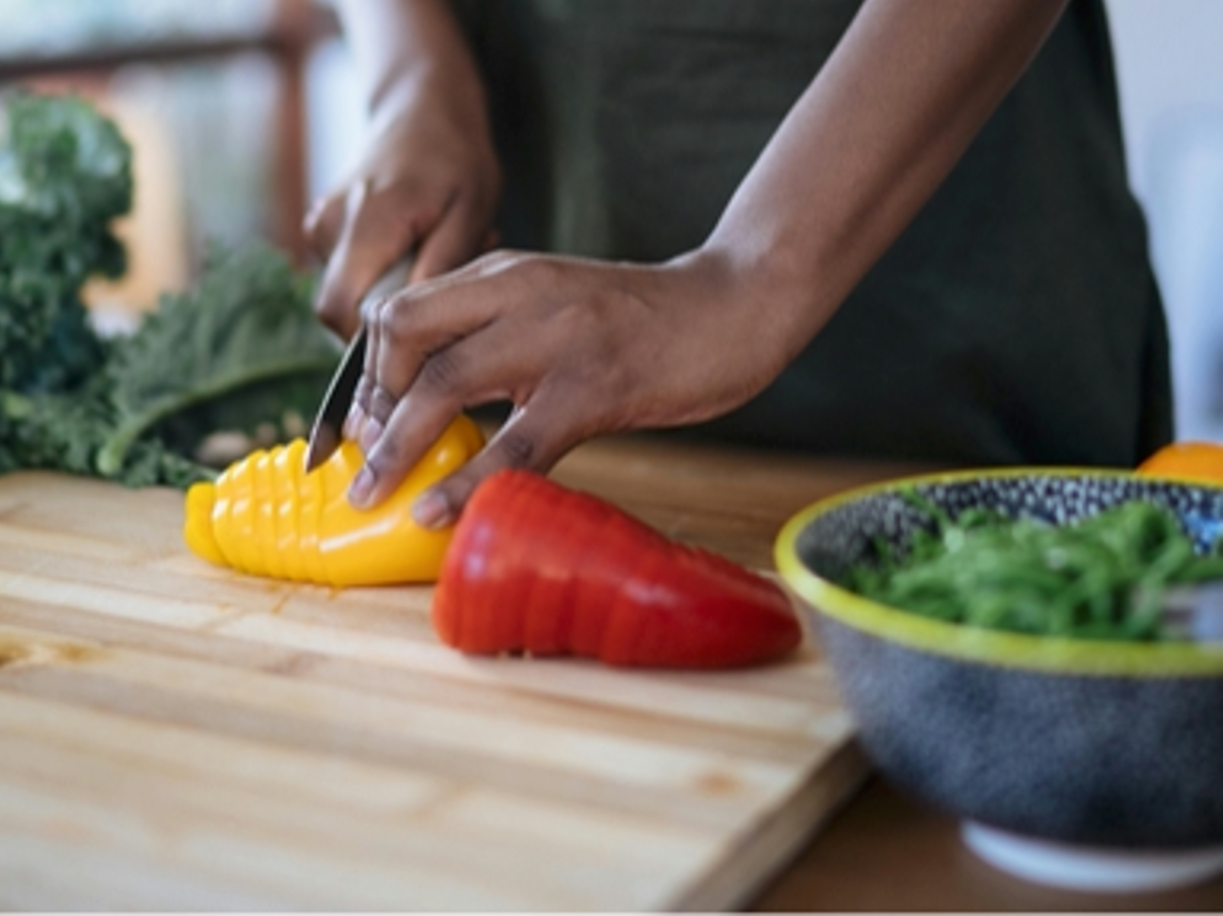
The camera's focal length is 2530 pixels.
the knife at pixel (349,375) range from camera:
84.4 cm.
length of the red bell pepper at pixel (598,585):
10.7 cm.
